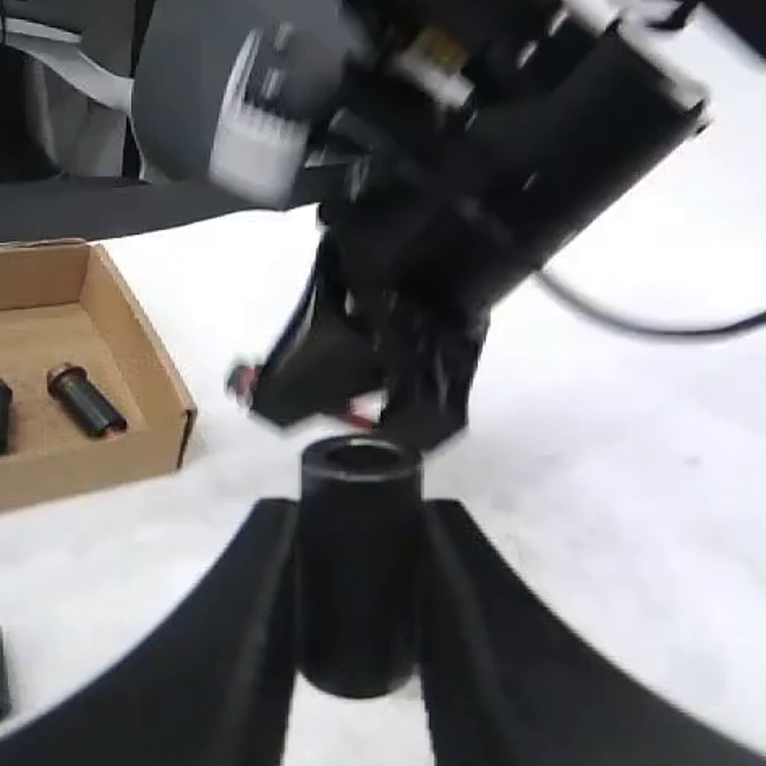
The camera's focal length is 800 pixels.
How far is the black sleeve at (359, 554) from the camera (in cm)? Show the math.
Real span: about 3.5 cm
Edges: (359, 436), (359, 698)
Apparent span = 698 - 436 = 262 px
Distance = focal length * real span / apparent span = 800 * 3.5 / 262 = 10.7 cm
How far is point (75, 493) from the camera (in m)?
0.360
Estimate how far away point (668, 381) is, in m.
0.553
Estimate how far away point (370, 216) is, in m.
0.254
